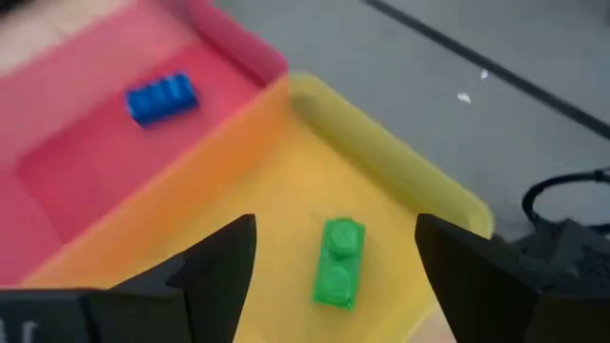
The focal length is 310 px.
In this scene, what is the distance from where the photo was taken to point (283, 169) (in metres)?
0.282

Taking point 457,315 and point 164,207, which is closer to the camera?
point 457,315

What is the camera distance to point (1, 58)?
0.369 m

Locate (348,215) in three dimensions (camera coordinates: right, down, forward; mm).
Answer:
(35, 36, 261)

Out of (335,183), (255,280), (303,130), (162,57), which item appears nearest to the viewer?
(255,280)

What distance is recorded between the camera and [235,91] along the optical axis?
0.325 m

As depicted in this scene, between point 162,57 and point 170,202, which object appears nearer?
point 170,202

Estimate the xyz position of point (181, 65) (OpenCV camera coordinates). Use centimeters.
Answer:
(-14.0, -12.1, 34.4)

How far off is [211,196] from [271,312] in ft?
0.353

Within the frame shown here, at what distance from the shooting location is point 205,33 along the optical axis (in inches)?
13.47

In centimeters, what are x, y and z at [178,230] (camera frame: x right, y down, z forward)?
(-10.8, 4.8, 26.1)

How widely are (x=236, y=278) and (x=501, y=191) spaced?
52.6 centimetres

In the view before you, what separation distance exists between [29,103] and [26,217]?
10.5 centimetres

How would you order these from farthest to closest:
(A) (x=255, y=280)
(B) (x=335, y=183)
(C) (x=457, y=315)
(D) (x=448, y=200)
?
(B) (x=335, y=183), (A) (x=255, y=280), (D) (x=448, y=200), (C) (x=457, y=315)

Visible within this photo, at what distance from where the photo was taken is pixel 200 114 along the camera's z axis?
1.037 ft

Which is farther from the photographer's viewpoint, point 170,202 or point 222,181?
point 222,181

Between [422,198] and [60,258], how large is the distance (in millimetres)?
255

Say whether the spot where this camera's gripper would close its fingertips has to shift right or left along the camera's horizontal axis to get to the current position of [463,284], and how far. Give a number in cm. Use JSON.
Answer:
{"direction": "right", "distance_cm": 3.0}

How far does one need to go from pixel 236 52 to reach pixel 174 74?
0.259 feet

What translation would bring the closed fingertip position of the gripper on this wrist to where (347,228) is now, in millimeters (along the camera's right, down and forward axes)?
(18, 20, 108)

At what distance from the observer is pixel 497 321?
0.068 metres

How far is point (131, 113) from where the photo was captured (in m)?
0.296

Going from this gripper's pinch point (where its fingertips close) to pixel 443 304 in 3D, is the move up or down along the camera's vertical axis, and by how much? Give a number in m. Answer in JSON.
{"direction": "down", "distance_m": 0.019}

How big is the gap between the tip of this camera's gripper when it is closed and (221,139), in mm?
149

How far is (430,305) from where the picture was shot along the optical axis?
0.171m

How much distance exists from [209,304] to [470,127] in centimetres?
59.5

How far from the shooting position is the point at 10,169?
0.993ft
